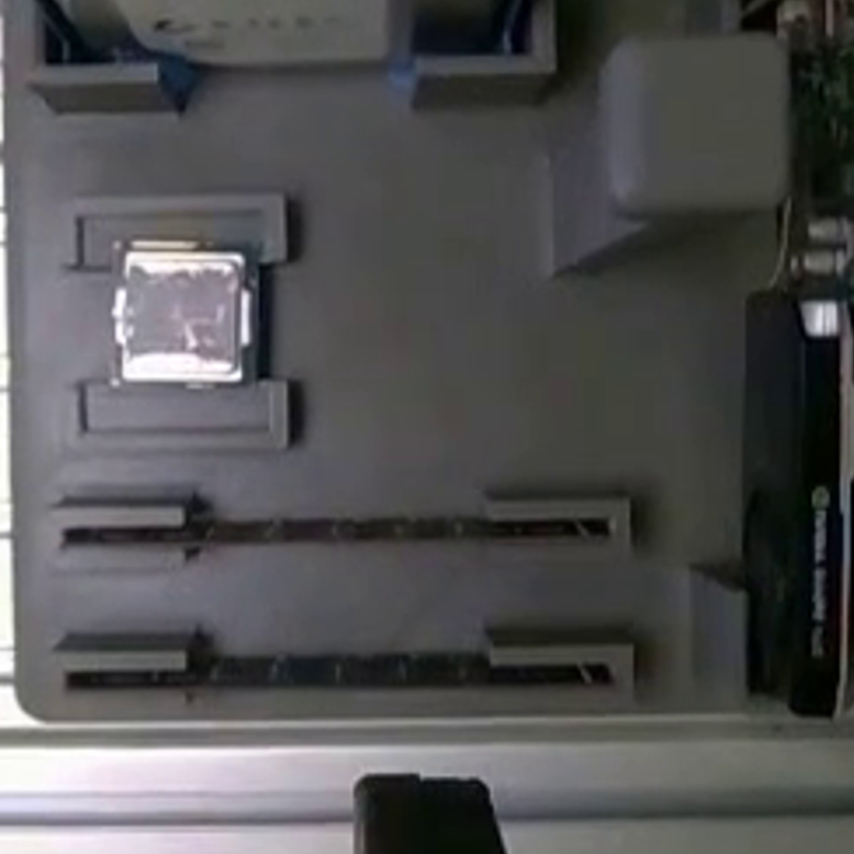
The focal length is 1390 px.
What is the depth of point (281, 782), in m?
0.37
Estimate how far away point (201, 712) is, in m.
0.36
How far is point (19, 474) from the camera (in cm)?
36.2
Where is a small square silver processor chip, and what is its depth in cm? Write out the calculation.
Location: (180, 299)
Edges: (185, 246), (185, 383)
Apparent span = 383 - 246 = 137 px
Real span ≈ 3.4 cm
Depth = focal length * real span / apparent span = 1390 * 3.4 / 137 = 34.5 cm
